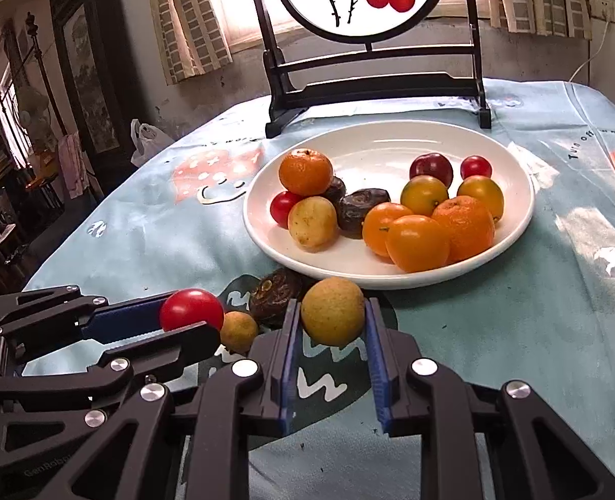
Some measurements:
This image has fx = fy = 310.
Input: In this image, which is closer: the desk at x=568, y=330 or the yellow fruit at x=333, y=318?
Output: Pretty sure it's the yellow fruit.
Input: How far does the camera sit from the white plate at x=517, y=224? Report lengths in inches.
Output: Depth: 6.9 inches.
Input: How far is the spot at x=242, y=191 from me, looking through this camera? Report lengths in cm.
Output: Maybe 36.9 centimetres.
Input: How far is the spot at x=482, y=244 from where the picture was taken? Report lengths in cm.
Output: Depth: 17.6 centimetres.
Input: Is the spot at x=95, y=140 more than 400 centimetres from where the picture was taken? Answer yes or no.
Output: no
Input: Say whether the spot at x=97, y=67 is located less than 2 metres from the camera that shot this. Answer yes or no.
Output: yes
